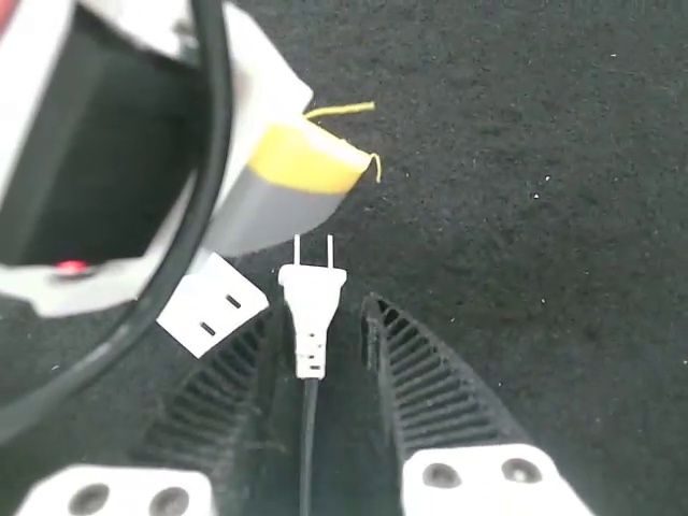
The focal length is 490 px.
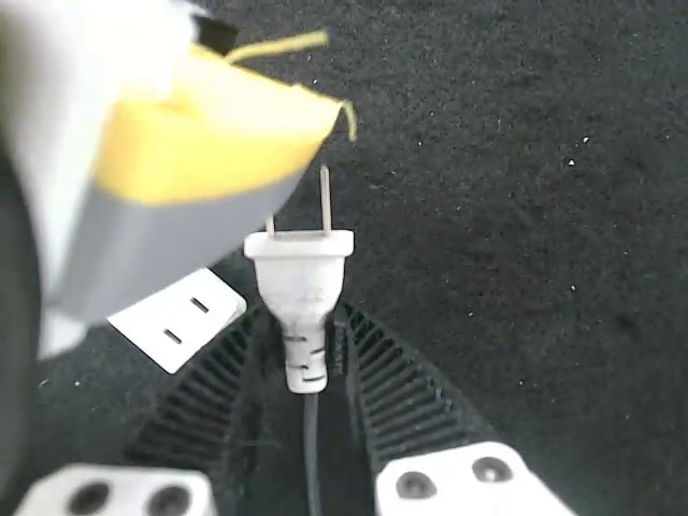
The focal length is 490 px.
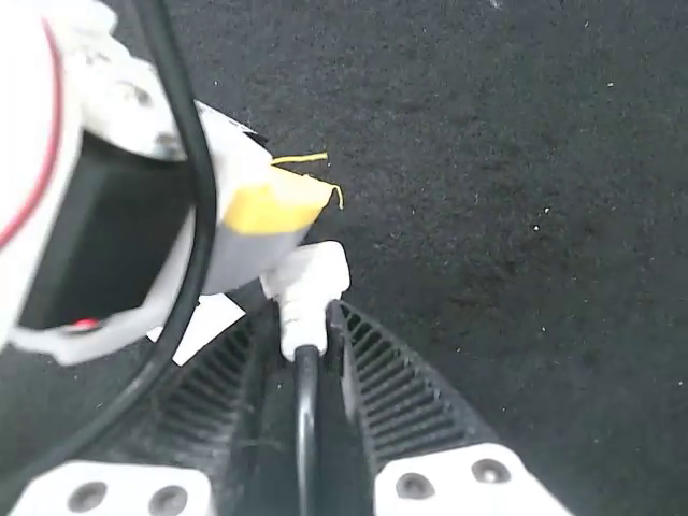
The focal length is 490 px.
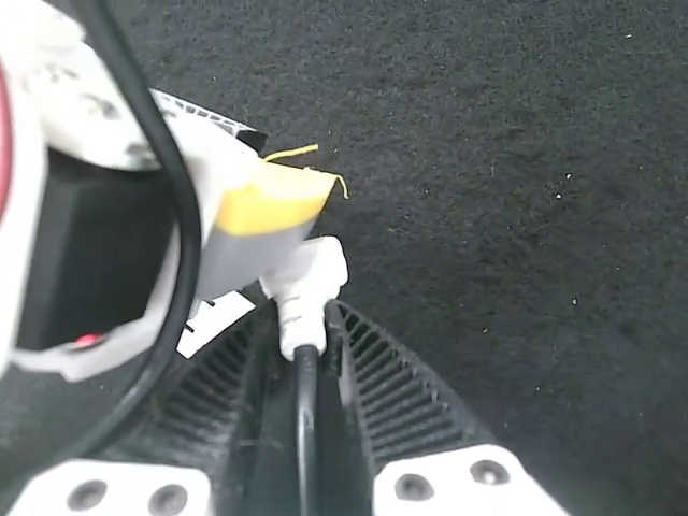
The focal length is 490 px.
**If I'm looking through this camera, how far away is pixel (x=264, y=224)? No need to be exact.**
around 10 cm

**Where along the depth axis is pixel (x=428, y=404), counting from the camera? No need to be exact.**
around 9 cm

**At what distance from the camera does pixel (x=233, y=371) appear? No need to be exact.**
around 10 cm

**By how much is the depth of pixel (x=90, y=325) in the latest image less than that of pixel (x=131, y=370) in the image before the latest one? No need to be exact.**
12 cm

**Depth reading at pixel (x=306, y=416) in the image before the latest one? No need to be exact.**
around 11 cm

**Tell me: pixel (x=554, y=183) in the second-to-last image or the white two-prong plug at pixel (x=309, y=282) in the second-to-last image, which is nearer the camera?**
the white two-prong plug at pixel (x=309, y=282) in the second-to-last image

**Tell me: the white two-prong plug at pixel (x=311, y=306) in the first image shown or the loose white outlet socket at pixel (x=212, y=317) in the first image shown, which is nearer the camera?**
the white two-prong plug

